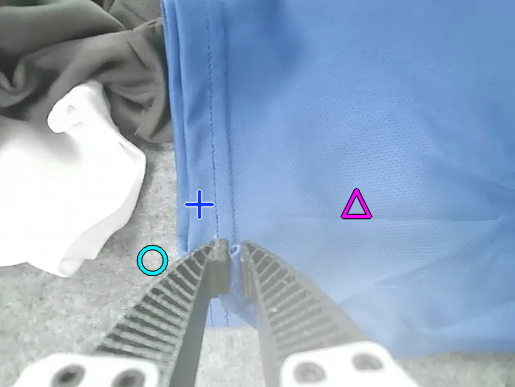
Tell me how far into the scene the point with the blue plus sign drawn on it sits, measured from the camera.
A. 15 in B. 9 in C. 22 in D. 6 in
D
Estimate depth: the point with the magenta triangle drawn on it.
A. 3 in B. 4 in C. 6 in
C
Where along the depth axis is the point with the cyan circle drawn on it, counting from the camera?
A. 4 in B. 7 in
B
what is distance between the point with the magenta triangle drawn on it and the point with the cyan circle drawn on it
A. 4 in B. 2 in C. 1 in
A
